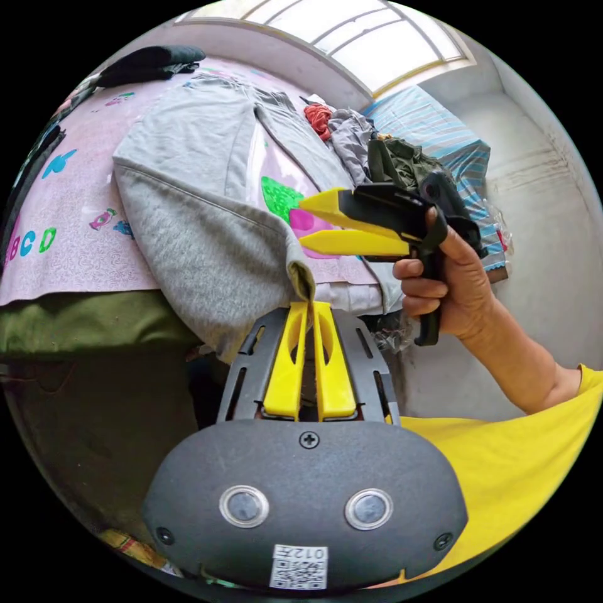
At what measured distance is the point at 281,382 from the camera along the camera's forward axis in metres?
0.07

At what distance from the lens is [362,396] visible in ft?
0.22

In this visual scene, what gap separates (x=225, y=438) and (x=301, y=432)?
2.6 cm

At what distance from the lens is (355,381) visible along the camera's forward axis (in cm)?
7.2

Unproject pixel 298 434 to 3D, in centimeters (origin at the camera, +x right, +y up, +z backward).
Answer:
(-0.2, -4.1, -4.9)

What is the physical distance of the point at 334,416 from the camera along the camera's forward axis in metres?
0.06

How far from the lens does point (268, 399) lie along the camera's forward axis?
2.56 inches

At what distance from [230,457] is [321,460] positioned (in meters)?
0.03

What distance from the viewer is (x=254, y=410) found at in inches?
2.37

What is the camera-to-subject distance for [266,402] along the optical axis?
6.4 centimetres

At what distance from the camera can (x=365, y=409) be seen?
0.200ft

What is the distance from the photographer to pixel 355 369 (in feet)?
0.25

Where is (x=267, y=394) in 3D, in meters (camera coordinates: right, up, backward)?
(-0.015, -0.036, -0.067)

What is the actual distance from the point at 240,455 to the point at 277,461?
0.039 ft

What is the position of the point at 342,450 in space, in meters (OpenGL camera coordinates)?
(0.012, -0.044, -0.044)
